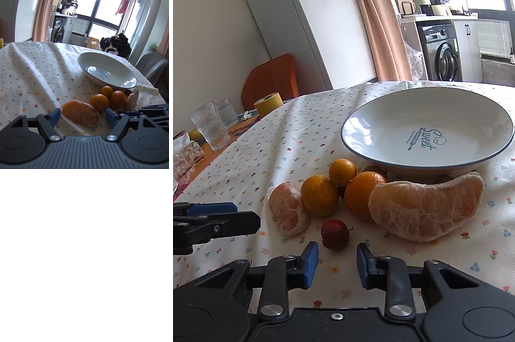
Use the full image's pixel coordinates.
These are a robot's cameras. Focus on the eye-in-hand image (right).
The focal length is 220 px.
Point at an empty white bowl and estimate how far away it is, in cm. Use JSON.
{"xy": [427, 160], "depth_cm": 21.7}
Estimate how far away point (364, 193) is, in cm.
17.0
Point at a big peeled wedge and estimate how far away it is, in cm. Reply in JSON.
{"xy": [424, 208], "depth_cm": 14.8}
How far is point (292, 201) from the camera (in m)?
0.212
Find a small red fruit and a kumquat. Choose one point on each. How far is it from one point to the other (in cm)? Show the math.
Small red fruit: at (335, 234), depth ~ 17.1 cm
Kumquat: at (342, 172), depth ~ 19.2 cm
Gap across the image ~ 5.1 cm
Depth gap = 19.2 - 17.1 = 2.1 cm
Total distance = sqrt(gap across the image**2 + depth gap**2) = sqrt(5.1**2 + 2.1**2) = 5.5 cm
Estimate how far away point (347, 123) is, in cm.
26.5
